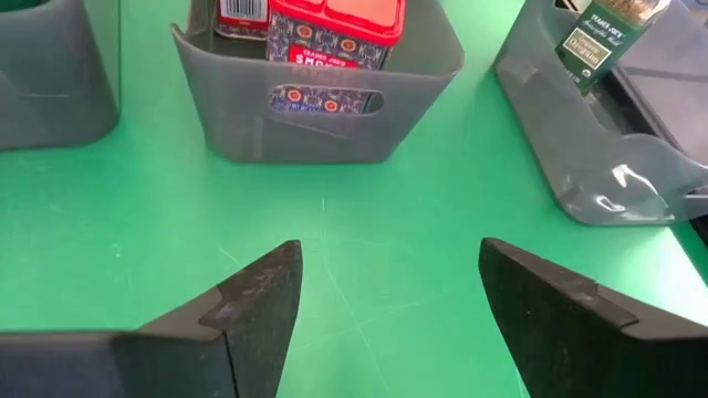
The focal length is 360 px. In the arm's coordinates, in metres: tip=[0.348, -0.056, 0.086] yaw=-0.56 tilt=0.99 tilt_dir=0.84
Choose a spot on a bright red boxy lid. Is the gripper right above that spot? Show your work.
Bright red boxy lid: at (367, 20)
Spot straight below the gripper: (327, 340)
Gap right in the picture ≈ -0.004 m
Gap up in the picture ≈ 0.132 m
Picture right, in the arm's axes = (cos(yaw), sin(yaw)) = (cos(-0.56), sin(-0.56)) = (0.847, -0.531)
Picture up, in the arm's axes = (-sin(yaw), cos(yaw)) = (0.531, 0.847)
Move = gap right × picture right + gap up × picture up = -0.004 × (0.847, -0.531) + 0.132 × (0.531, 0.847) = (0.067, 0.114) m
New position = tip + move = (0.348, -0.056) + (0.067, 0.114) = (0.415, 0.058) m
Distance to move = √(0.067² + 0.114²) = 0.132 m
Lined up (within 0.02 m)? 0.132 ≥ 0.02, so no
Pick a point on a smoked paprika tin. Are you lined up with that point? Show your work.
Smoked paprika tin: at (328, 33)
Spot straight below the gripper: (327, 340)
Gap right in the picture ≈ -0.022 m
Gap up in the picture ≈ 0.130 m
Picture right, in the arm's axes = (cos(yaw), sin(yaw)) = (cos(-0.56), sin(-0.56)) = (0.847, -0.531)
Picture up, in the arm's axes = (-sin(yaw), cos(yaw)) = (0.531, 0.847)
Move = gap right × picture right + gap up × picture up = -0.022 × (0.847, -0.531) + 0.130 × (0.531, 0.847) = (0.050, 0.122) m
New position = tip + move = (0.348, -0.056) + (0.050, 0.122) = (0.398, 0.066) m
Distance to move = √(0.050² + 0.122²) = 0.132 m
Lined up (within 0.02 m)? 0.132 ≥ 0.02, so no
